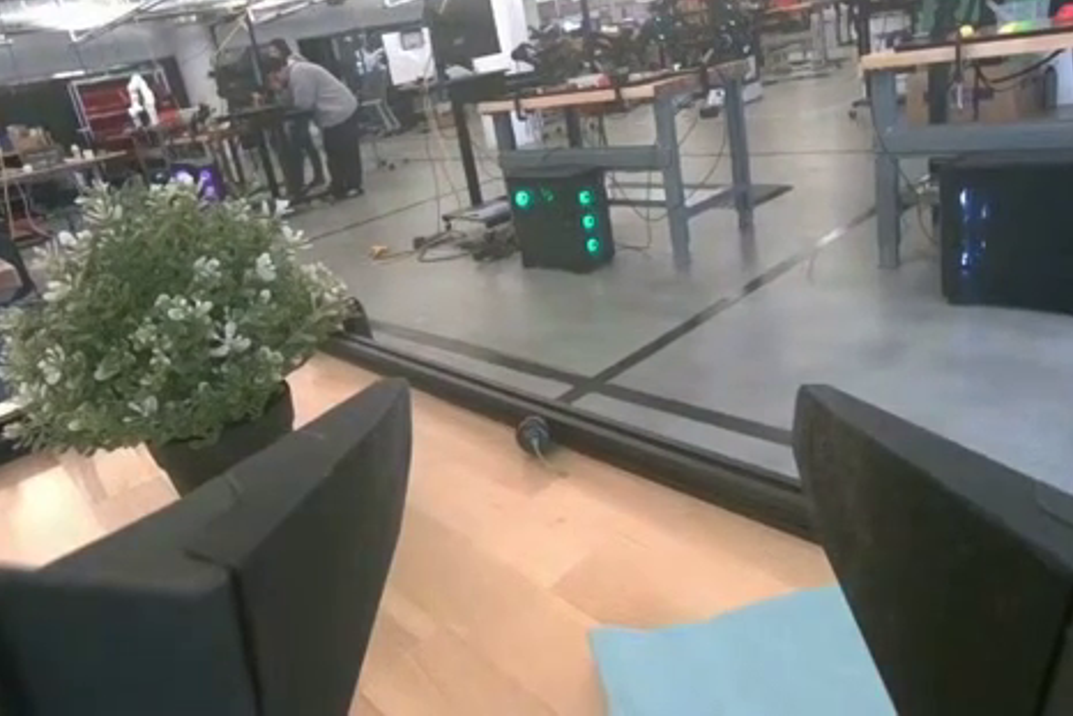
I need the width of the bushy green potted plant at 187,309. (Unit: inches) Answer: approximately 5.7 inches
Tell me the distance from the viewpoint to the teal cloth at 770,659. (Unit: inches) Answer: approximately 11.3 inches
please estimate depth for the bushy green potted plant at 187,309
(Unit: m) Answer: approximately 0.367 metres
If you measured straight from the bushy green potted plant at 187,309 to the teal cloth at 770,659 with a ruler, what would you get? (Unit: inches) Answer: approximately 12.1 inches
